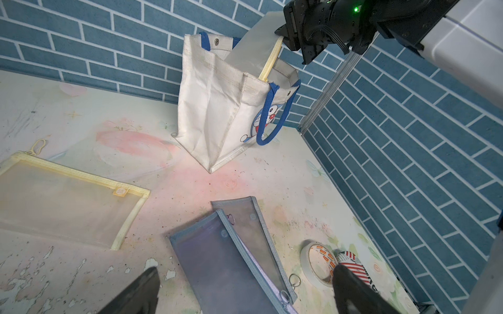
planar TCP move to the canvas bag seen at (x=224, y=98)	0.046 metres left / 0.042 metres up
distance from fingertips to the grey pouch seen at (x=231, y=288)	0.273 metres
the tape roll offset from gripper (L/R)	0.173 metres right
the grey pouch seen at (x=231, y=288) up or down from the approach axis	down
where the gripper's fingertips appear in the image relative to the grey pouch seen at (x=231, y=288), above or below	above
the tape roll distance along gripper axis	0.229 metres
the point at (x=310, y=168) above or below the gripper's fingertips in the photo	above
